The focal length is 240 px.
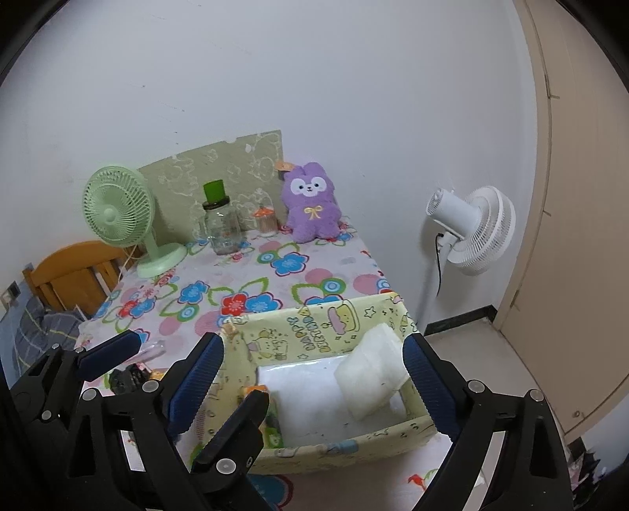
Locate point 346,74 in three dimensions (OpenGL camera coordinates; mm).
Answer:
(92, 537, -504)

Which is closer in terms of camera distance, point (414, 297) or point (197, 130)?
point (197, 130)

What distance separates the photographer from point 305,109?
55.4cm

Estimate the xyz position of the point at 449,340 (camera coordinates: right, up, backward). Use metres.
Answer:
(0.733, -0.382, -1.115)

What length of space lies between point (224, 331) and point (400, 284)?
2.634ft

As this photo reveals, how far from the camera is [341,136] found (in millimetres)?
606

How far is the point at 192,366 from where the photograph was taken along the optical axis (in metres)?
0.082

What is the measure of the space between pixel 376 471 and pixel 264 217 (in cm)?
59.0

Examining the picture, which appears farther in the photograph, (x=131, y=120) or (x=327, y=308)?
(x=131, y=120)

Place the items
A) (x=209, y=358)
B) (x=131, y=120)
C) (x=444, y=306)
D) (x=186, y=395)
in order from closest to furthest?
(x=186, y=395)
(x=209, y=358)
(x=131, y=120)
(x=444, y=306)

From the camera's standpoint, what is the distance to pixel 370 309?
259 mm

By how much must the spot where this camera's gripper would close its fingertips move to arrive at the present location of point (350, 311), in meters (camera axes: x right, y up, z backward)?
(0.039, -0.010, -0.129)

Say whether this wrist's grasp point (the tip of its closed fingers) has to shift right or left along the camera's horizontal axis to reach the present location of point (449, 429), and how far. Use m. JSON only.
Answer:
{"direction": "right", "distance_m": 0.046}

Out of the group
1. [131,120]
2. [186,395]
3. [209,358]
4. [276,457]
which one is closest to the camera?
[186,395]

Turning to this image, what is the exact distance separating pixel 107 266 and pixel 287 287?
752 mm

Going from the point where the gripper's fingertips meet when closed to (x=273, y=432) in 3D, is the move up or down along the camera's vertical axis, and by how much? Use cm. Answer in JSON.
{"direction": "down", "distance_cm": 11.0}

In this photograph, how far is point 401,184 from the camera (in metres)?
0.697

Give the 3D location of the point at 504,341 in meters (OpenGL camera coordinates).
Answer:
(1.084, -0.406, -1.002)

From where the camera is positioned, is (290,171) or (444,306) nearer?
(290,171)

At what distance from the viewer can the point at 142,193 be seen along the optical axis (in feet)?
1.412

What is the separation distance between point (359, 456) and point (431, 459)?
3.73 inches

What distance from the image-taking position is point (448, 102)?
548mm

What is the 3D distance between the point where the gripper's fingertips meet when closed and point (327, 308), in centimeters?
12.7

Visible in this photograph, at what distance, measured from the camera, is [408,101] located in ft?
1.811

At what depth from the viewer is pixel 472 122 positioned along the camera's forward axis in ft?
1.908

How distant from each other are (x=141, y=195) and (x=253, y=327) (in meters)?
0.434

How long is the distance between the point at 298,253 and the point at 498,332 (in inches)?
50.51
